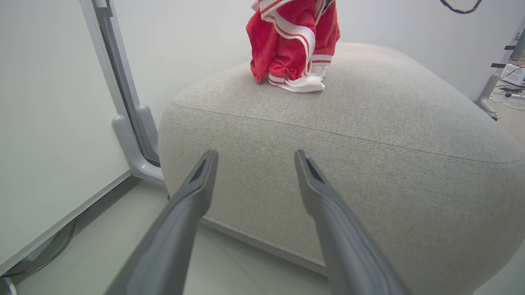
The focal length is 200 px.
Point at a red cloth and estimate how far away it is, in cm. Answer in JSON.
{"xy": [294, 34], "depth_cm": 28.1}
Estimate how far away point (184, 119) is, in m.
0.327
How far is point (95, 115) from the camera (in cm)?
46.6
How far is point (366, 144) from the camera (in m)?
0.231
